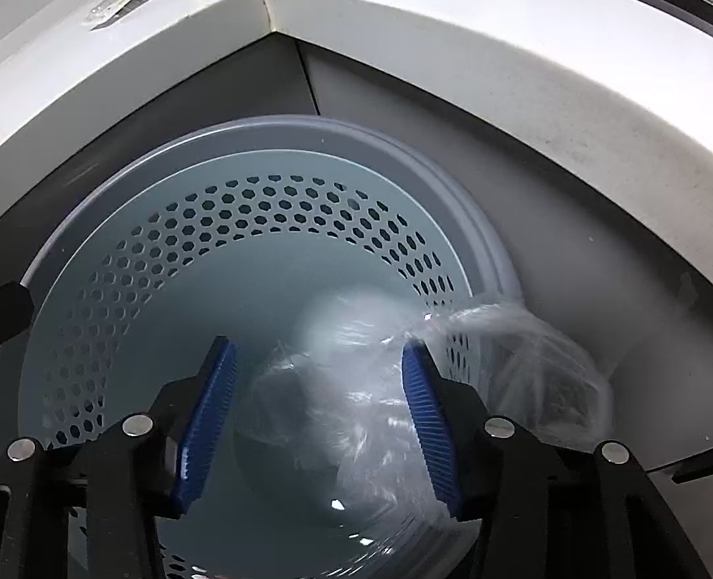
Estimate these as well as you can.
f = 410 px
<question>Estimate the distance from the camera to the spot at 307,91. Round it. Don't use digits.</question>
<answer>eleven inches</answer>
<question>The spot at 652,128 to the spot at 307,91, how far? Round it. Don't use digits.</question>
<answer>ten inches</answer>
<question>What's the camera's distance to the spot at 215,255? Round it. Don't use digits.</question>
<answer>eleven inches</answer>
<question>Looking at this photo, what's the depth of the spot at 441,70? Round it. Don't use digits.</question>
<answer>five inches</answer>
